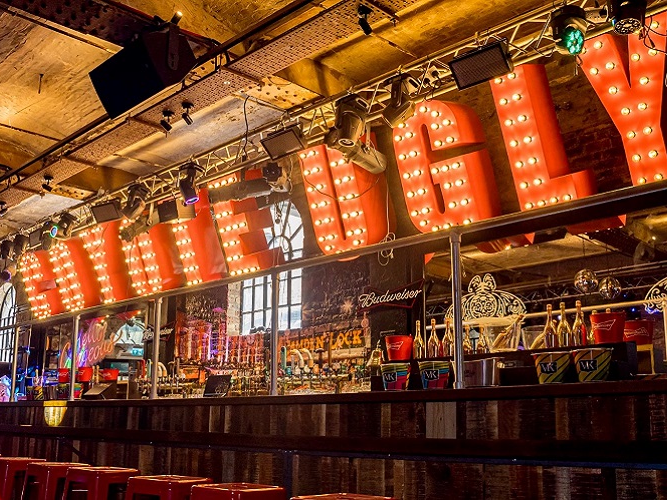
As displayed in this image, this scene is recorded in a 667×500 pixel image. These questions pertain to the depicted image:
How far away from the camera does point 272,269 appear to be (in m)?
3.96

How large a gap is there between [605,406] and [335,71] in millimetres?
6109

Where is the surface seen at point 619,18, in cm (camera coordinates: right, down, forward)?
(195, -158, 500)

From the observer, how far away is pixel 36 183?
366 inches

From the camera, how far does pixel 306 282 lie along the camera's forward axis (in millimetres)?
12564

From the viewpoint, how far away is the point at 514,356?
4.12 m

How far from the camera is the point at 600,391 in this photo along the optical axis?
2677 mm

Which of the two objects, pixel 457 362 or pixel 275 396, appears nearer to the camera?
pixel 457 362

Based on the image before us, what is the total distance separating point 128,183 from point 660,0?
6.79 meters

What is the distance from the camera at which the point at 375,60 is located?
7.98 meters

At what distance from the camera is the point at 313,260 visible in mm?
3774

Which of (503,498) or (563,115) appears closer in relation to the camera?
(503,498)

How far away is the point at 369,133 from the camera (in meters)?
8.39

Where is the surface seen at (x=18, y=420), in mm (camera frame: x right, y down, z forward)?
(-2851, 1543, 6557)

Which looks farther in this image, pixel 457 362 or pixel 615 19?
pixel 615 19

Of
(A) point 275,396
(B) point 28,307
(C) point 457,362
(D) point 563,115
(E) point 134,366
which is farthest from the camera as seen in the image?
(B) point 28,307

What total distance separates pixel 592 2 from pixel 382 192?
3.19 metres

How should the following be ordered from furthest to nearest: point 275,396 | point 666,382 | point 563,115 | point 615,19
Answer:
point 563,115 → point 615,19 → point 275,396 → point 666,382

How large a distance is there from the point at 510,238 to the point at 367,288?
8.65 ft

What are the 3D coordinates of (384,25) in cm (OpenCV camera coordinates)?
(49, -217, 707)

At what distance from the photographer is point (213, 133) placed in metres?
9.77

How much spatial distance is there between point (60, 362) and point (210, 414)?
9.53 metres

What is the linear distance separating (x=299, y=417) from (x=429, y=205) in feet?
13.5
